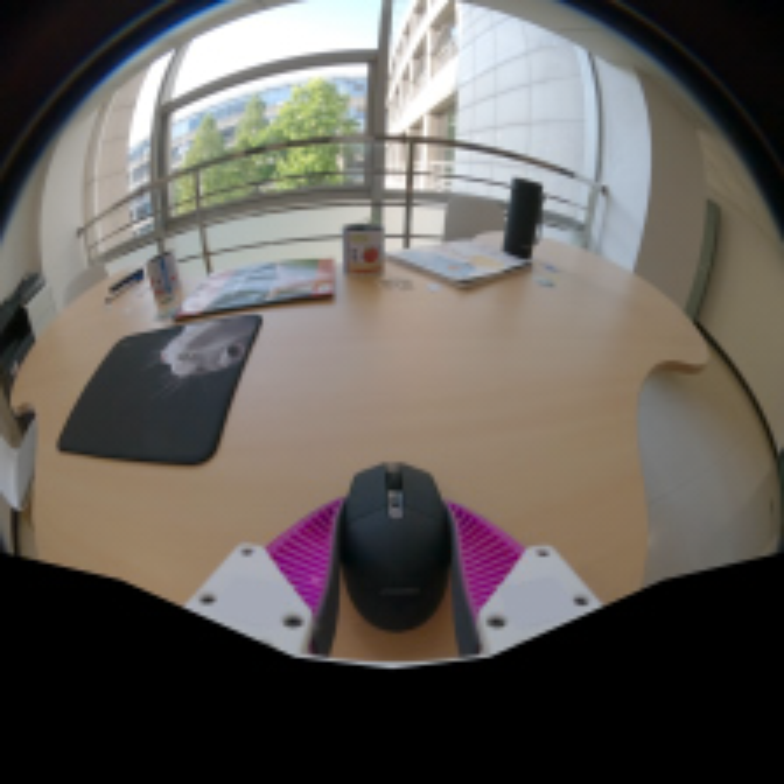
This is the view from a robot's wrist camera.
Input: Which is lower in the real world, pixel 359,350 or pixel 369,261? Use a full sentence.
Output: Of pixel 359,350 and pixel 369,261, pixel 359,350 is lower.
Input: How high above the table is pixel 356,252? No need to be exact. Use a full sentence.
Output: Measured up from the table, pixel 356,252 is at 0.05 m.
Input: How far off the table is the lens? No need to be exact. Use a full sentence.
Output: The lens's height over the table is 0.20 m.
